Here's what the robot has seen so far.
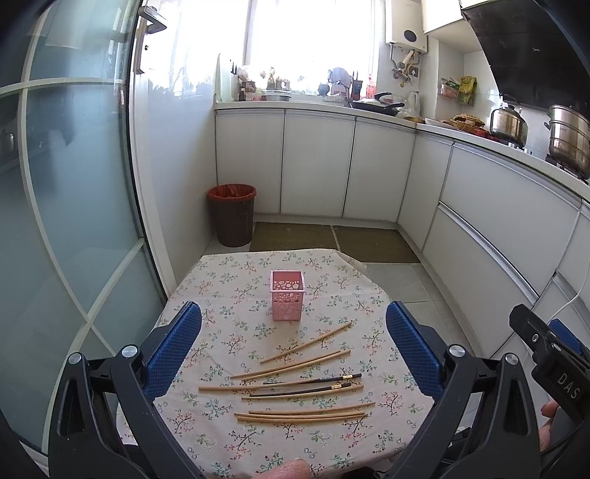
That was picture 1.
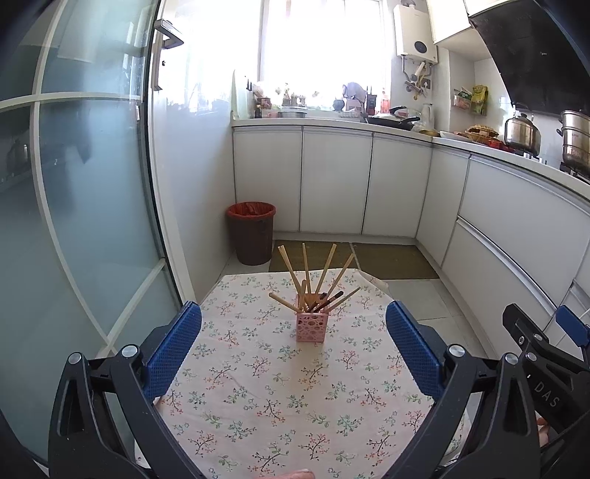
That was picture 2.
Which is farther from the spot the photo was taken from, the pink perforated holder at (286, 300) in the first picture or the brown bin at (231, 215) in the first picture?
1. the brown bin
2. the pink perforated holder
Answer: 1
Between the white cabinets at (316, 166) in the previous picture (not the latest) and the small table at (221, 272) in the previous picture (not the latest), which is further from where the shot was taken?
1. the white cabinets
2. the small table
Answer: 1
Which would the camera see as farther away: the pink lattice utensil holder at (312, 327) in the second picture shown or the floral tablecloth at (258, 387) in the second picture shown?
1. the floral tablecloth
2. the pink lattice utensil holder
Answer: 2
